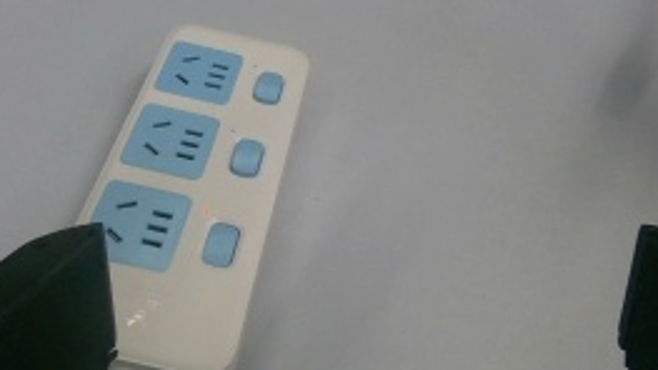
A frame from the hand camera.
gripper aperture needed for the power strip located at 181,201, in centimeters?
6.9 cm
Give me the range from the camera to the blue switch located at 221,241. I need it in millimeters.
208 mm
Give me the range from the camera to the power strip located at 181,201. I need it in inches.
8.4 in
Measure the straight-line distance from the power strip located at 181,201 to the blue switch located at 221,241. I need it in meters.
0.023 m
